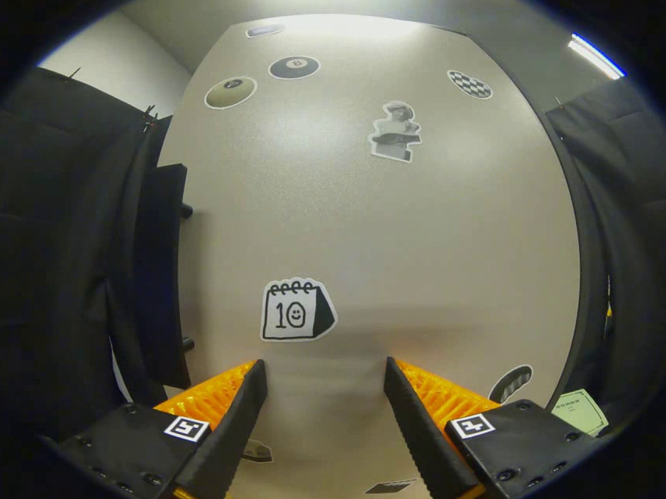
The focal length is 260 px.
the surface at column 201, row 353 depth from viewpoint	13.7 centimetres
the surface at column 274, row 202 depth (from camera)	15.3 centimetres
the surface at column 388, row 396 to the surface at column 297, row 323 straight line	7.6 centimetres
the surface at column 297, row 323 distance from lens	14.1 centimetres
